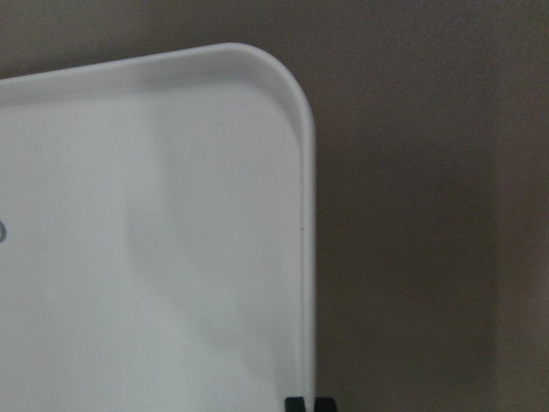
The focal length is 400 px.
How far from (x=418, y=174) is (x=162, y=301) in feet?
0.446

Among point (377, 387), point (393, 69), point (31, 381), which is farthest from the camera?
point (31, 381)

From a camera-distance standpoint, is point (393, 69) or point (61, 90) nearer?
point (393, 69)

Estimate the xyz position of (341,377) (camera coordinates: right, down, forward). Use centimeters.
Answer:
(3.3, 8.7, 20.0)

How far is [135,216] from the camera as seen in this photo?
0.197 m

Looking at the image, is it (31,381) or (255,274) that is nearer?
(255,274)

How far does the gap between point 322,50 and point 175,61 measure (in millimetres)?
68

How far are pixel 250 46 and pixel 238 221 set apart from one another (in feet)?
0.270

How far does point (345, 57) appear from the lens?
18.0 centimetres

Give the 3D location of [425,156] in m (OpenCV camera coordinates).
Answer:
(0.067, -0.021, 0.176)

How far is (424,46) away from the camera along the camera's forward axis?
0.559 feet

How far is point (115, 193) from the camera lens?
0.198 m

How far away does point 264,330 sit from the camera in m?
0.186

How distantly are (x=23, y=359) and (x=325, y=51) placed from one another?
0.230m

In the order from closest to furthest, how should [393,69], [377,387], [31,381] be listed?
[393,69] → [377,387] → [31,381]

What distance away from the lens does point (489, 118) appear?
167mm

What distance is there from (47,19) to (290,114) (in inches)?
6.08

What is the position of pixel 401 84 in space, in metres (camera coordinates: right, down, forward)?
(0.055, -0.053, 0.175)

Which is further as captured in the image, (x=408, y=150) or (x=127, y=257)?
(x=127, y=257)

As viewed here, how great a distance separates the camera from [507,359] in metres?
0.178

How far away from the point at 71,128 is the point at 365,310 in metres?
0.174

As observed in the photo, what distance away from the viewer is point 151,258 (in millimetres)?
196

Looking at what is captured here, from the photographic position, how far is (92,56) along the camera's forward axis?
21.7 centimetres
